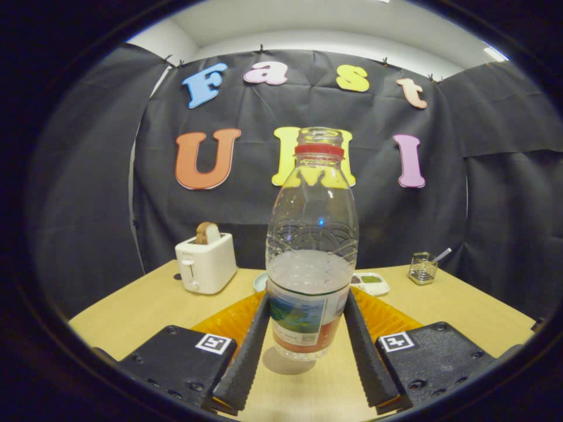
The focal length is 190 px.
How big is the depth gap between the spot at column 169, row 161 and the spot at column 396, row 341? A rough figure will do.
approx. 72 centimetres
How far from the camera would you say the white toaster is? A rough figure will do. Answer unknown if you can't see it.
approx. 48 centimetres
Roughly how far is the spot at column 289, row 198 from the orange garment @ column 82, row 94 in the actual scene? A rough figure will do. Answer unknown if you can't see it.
unknown
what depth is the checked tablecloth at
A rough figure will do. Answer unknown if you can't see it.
unknown
